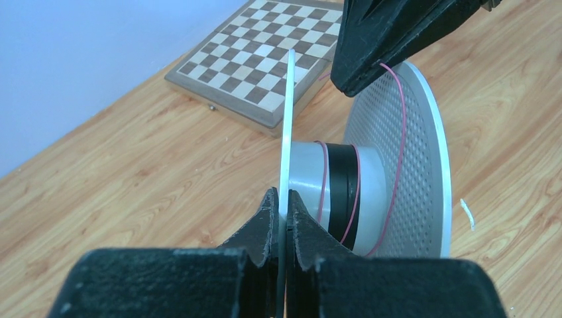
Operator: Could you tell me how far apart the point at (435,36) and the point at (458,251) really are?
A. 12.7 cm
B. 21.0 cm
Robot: B. 21.0 cm
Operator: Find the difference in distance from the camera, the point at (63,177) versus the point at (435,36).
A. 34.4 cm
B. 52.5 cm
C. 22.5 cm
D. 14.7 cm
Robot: A. 34.4 cm
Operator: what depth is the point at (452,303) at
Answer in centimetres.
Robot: 3.0 cm.
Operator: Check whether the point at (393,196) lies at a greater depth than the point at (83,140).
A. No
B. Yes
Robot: A. No
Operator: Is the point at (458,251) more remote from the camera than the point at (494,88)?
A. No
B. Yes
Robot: A. No
